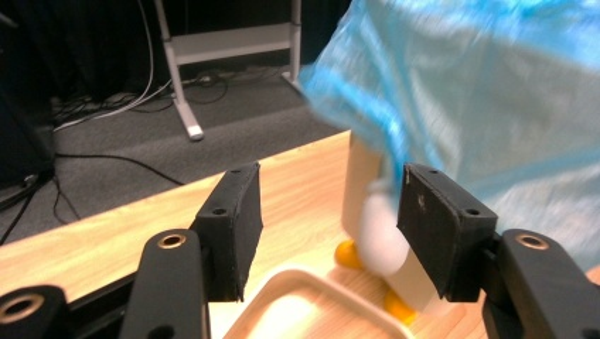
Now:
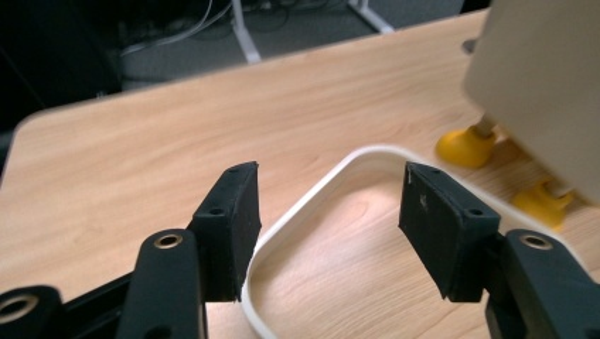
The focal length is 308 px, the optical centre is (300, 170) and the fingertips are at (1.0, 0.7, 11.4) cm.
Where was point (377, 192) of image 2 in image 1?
[292, 297]
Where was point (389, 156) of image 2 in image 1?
[298, 272]
